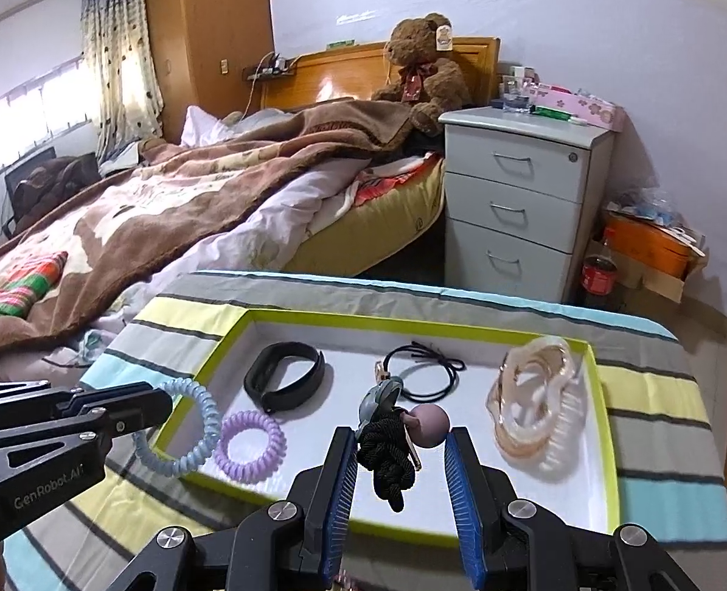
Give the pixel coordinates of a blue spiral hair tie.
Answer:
(209,420)

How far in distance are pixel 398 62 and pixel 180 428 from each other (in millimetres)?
1183

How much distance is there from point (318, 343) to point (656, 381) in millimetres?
286

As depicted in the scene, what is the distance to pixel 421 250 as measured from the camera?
3.977 feet

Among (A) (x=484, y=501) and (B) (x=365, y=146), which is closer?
(A) (x=484, y=501)

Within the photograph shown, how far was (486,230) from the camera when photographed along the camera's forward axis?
38.69 inches

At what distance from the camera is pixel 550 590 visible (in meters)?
0.042

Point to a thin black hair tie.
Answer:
(425, 366)

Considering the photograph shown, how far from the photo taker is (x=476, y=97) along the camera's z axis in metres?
1.126

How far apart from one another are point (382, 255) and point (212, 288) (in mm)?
601

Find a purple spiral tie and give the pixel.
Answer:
[250, 444]

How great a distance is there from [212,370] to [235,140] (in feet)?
4.235

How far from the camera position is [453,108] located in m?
1.018

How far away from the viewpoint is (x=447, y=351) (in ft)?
0.901

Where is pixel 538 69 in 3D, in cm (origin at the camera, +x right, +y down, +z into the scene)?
(57.3, -81.5, 102.7)

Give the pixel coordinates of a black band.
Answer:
[285, 375]

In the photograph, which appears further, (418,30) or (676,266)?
(418,30)

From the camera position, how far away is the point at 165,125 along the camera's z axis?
2187 mm

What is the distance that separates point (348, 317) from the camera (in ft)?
0.945

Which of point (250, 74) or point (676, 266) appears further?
point (250, 74)

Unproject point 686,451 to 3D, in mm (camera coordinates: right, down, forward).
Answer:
(229, 103, 174)

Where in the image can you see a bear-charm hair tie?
(391, 454)
